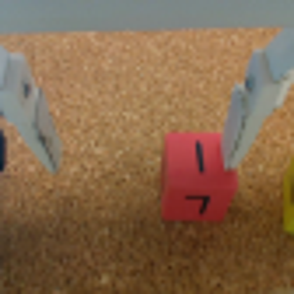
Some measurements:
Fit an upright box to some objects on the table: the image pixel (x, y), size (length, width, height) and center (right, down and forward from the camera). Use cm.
- red cube: [197, 183]; [3.5, 3.0, 4.2]; [2.5, 1.8, 19.1] cm

